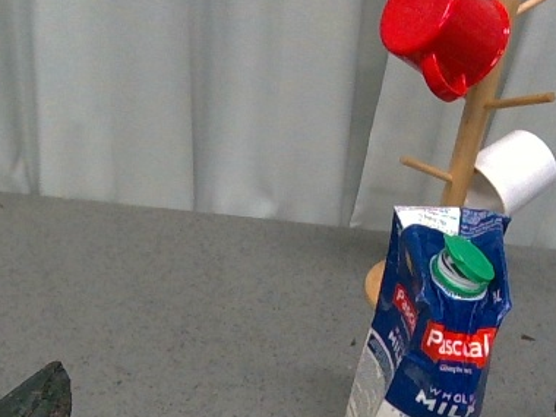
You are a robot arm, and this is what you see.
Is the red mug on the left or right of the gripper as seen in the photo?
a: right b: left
a
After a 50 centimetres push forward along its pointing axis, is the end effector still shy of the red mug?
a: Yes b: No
b
